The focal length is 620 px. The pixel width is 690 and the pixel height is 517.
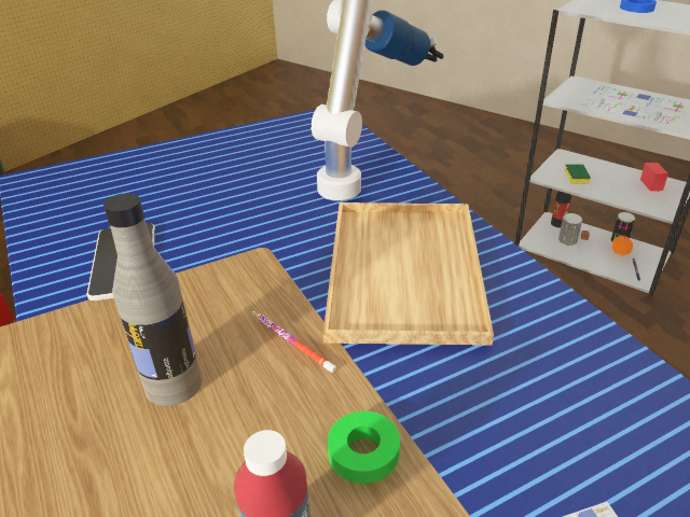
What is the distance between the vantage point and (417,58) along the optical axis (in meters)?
1.168

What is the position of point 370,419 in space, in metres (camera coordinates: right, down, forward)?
(0.025, 0.159, 0.609)

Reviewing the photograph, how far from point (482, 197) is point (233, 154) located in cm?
181.3

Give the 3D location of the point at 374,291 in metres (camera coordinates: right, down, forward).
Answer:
(0.038, 0.042, 0.794)

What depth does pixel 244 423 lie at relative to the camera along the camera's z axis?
635 mm

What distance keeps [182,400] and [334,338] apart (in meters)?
0.178

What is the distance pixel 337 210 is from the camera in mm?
960

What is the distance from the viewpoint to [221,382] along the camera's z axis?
0.681 meters

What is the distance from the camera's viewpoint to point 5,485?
1.933 ft

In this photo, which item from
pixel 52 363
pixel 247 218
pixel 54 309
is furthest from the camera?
pixel 247 218

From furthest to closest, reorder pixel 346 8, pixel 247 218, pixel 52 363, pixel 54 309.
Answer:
pixel 247 218
pixel 346 8
pixel 54 309
pixel 52 363

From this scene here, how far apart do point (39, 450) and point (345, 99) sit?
0.593 m

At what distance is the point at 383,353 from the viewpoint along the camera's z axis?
70.8cm

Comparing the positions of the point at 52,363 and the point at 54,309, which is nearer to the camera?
the point at 52,363

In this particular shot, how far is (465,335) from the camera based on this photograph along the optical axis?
2.315ft

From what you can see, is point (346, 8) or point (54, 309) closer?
point (54, 309)

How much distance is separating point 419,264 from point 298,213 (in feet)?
0.734

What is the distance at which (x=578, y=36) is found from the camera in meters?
2.169

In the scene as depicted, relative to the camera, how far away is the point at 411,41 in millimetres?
1133

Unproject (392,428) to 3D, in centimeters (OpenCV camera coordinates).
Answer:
(4.7, 16.5, 60.0)

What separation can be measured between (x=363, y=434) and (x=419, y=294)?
230mm

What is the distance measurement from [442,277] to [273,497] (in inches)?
16.88
